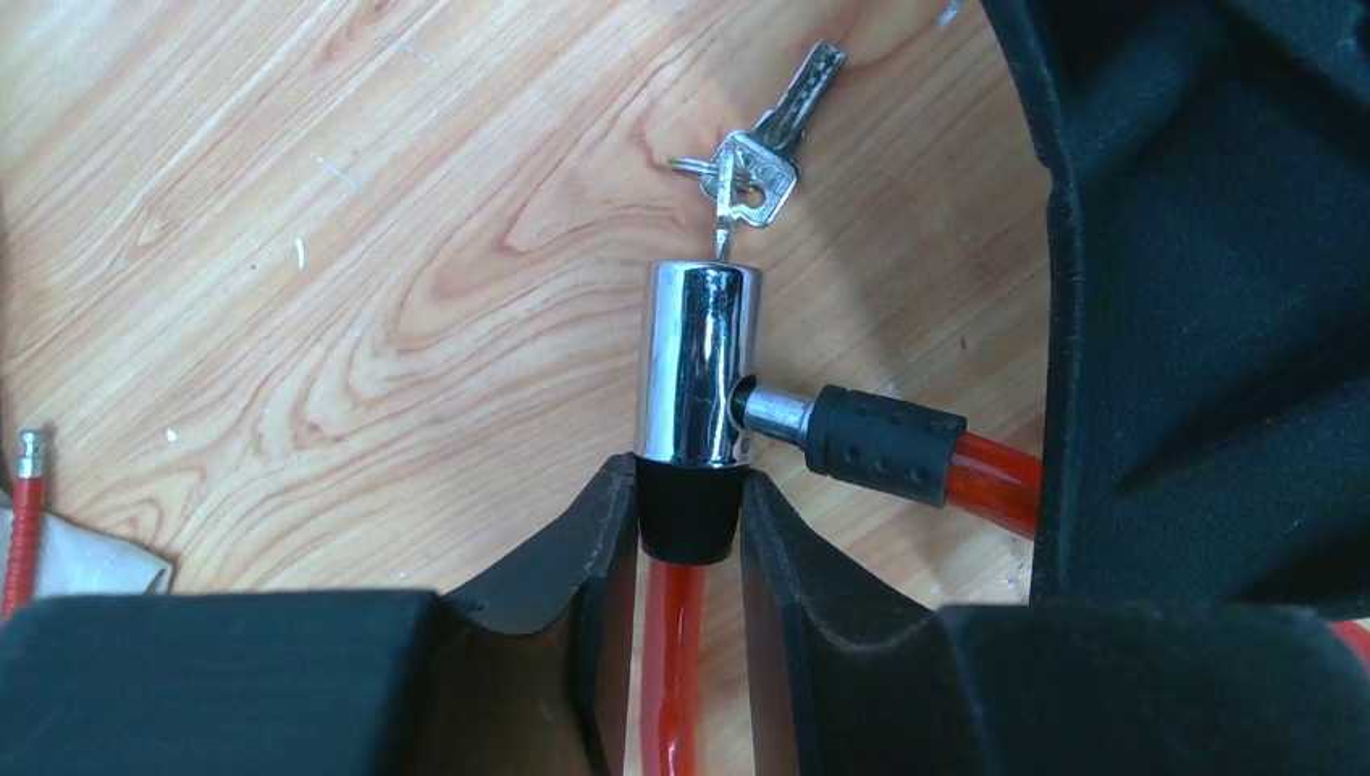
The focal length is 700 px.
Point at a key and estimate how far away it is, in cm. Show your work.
Location: (763, 146)
Endpoints: (749, 178), (836, 47)
Size in the image = √((836 − 749)² + (178 − 47)²) = 157 px
Actual size ≈ 3.3 cm
Distance = focal length × actual size / size in the image = 700 × 3.3 / 157 = 14.7 cm
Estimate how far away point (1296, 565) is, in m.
0.084
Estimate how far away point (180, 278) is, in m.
0.187
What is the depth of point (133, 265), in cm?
18.9
